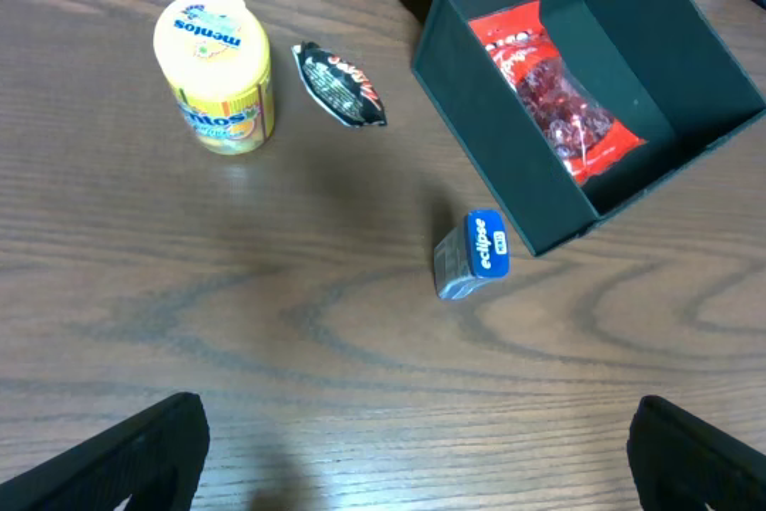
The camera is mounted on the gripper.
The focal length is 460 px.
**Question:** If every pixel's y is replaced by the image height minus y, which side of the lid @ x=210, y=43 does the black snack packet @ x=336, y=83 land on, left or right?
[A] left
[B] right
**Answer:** B

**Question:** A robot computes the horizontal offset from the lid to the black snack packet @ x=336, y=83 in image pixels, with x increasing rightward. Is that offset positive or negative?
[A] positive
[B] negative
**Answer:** A

